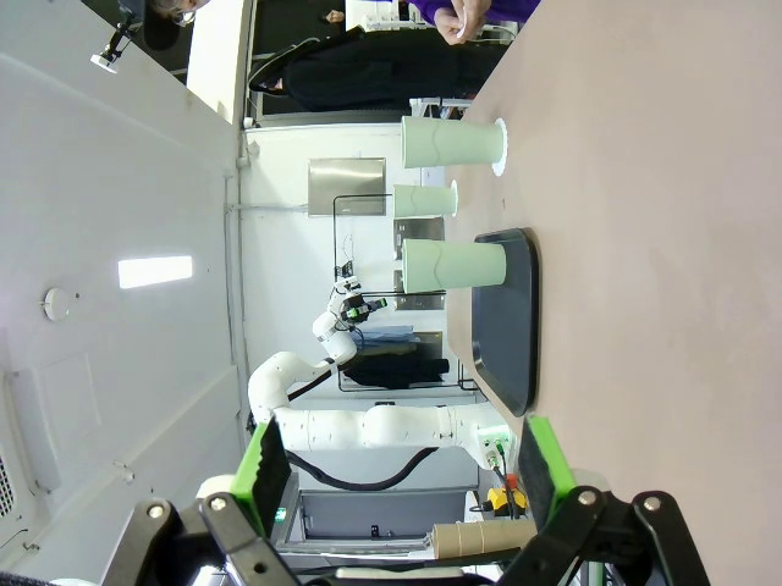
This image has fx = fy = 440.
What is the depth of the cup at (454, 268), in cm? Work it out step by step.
Actual size: about 6.9 cm
Endpoints: (454, 242), (454, 287)
Size in pixels = 287 - 242 = 45 px
Distance = focal length * actual size / size in pixels = 440 * 6.9 / 45 = 67.5 cm
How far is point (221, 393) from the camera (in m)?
3.951
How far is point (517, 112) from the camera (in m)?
0.583
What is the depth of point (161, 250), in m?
2.816
